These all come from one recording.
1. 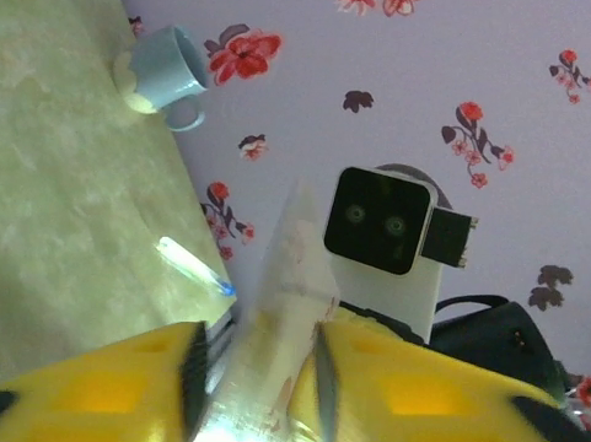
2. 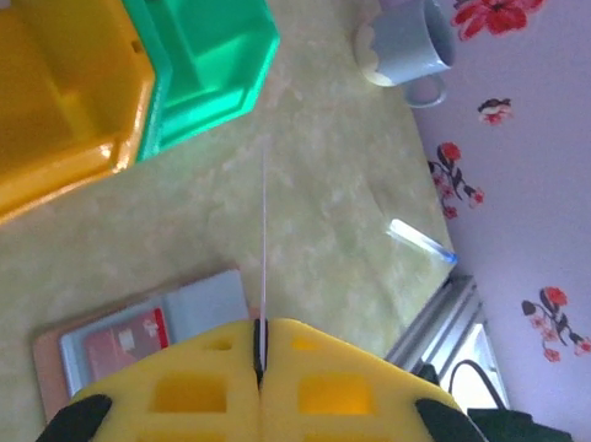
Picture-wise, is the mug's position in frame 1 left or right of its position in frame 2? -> left
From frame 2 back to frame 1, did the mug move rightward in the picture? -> no
